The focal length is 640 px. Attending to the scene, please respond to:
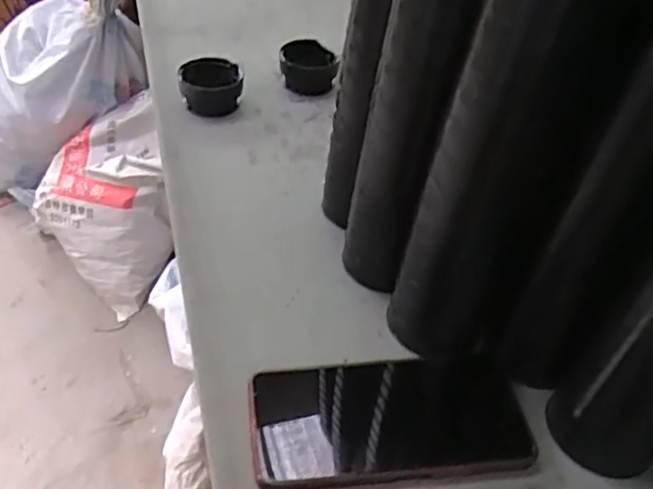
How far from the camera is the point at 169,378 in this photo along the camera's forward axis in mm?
1138

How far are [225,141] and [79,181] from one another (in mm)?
754

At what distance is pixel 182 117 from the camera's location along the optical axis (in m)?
0.613

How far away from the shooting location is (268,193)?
546 millimetres

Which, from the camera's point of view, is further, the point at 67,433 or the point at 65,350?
the point at 65,350

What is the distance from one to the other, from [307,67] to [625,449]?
17.81 inches

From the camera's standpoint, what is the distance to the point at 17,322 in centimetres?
123.8

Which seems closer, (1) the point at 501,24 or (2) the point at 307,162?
(1) the point at 501,24

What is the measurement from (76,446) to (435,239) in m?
0.900

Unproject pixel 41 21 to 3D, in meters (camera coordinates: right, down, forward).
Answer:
(-0.643, -0.504, 1.403)

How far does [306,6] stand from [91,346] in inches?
30.50

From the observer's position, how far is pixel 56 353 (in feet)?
3.943

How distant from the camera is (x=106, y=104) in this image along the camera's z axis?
1335 mm

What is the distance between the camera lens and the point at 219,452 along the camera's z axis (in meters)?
0.368

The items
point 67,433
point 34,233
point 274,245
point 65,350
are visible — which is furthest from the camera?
point 34,233

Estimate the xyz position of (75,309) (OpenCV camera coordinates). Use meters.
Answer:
(-0.510, 0.132, 1.268)

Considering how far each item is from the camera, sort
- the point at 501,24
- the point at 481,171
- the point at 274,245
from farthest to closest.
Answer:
the point at 274,245 > the point at 481,171 > the point at 501,24

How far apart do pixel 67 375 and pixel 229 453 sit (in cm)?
91.7

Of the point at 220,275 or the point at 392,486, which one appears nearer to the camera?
the point at 392,486

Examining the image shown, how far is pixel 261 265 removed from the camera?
1.592 feet

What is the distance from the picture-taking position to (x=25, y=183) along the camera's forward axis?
143.7 cm

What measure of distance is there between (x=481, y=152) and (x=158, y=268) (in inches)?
39.96

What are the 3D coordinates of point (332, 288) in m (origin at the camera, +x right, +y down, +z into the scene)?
(0.004, 0.033, 0.475)
